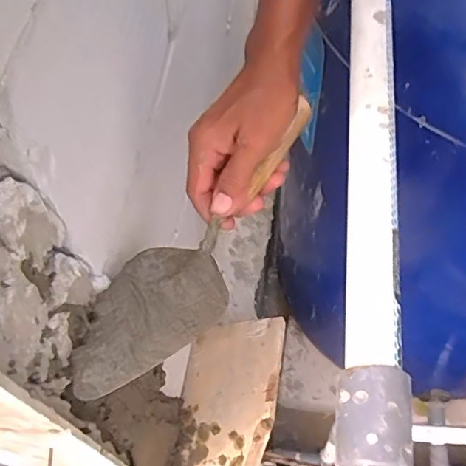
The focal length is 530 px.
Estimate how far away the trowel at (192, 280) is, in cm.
45.2
